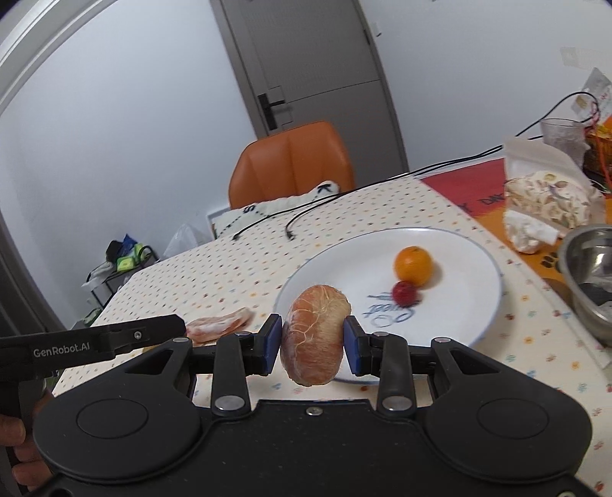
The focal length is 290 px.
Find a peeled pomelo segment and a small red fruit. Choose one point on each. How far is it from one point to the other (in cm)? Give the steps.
Peeled pomelo segment: at (314, 340), depth ~ 11.6 cm
Small red fruit: at (406, 293), depth ~ 25.0 cm
Gap in the image plane ~ 8.3 cm
Depth gap = 25.0 - 11.6 = 13.4 cm
Straight-line distance = sqrt(gap in the image plane**2 + depth gap**2) = sqrt(8.3**2 + 13.4**2) = 15.8 cm
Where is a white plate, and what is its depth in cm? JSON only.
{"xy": [471, 317], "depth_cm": 19.7}
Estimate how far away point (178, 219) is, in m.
1.784
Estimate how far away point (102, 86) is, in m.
1.287
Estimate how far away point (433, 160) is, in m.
1.379
